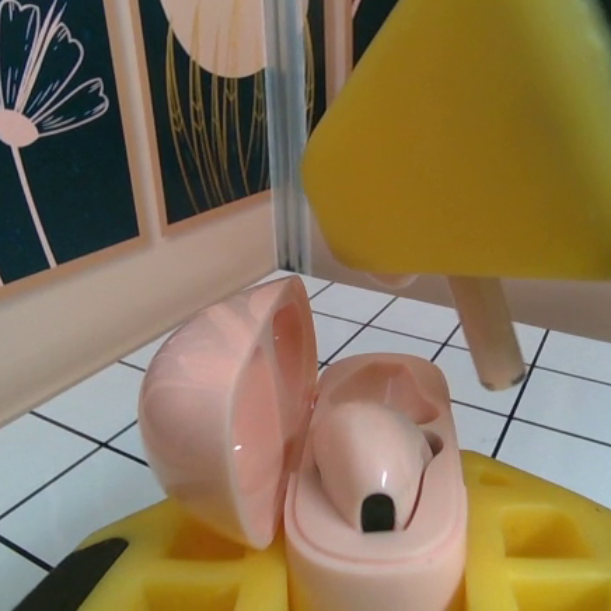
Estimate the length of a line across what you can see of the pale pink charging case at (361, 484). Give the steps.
True span ~ 4.3 cm
Endpoints: (184, 326), (463, 574)
Span in the image = sqrt((463 - 184)**2 + (574 - 326)**2) = 373 px
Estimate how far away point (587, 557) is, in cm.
6.1
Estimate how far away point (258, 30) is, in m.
0.75
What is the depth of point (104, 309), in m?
0.60
